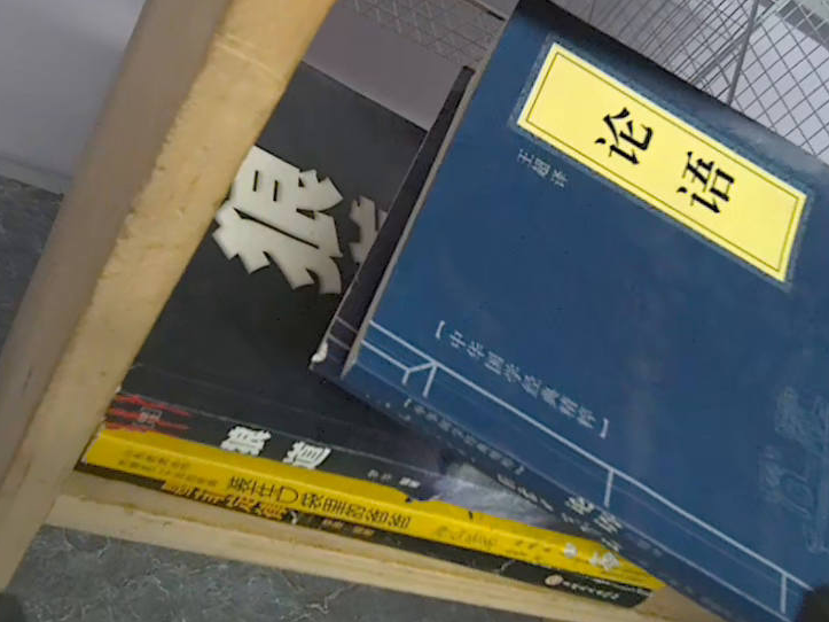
Query: The yellow label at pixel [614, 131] stays where it is. Does the yellow book need to be moved left or right to reach it?
(A) left
(B) right
Result: B
Query: To bring the yellow label over to the yellow book, does the robot need to move it down or up in the image?
(A) down
(B) up
Result: A
